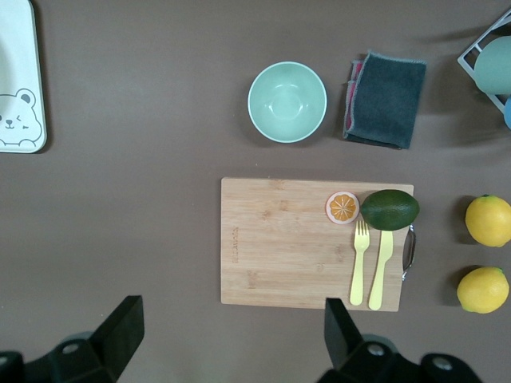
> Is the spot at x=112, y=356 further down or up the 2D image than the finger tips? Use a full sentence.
In the 2D image, the spot at x=112, y=356 appears further down.
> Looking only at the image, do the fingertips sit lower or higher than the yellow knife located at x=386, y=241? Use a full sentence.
In the image, the fingertips appear lower than the yellow knife located at x=386, y=241.
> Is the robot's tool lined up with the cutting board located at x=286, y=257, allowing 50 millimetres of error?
No
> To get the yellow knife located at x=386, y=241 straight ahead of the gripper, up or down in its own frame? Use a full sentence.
In gripper coordinates, the vertical direction toward the yellow knife located at x=386, y=241 is down.
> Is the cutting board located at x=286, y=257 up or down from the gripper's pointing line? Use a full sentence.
In the tool frame, the vertical direction toward the cutting board located at x=286, y=257 is down.
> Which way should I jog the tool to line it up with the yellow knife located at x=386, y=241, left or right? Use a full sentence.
Measured against the claw, the yellow knife located at x=386, y=241 lies right.
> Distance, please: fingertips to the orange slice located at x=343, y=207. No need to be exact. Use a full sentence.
Right now, the orange slice located at x=343, y=207 is 16 inches from the gripper tips.
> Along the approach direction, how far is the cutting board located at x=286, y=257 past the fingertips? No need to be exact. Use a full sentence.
The approach depth from the fingertips to the cutting board located at x=286, y=257 is about 15 inches.
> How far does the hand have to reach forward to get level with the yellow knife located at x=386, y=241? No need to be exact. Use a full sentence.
The fingertips would draw level with the yellow knife located at x=386, y=241 after a forward move of 15 inches.
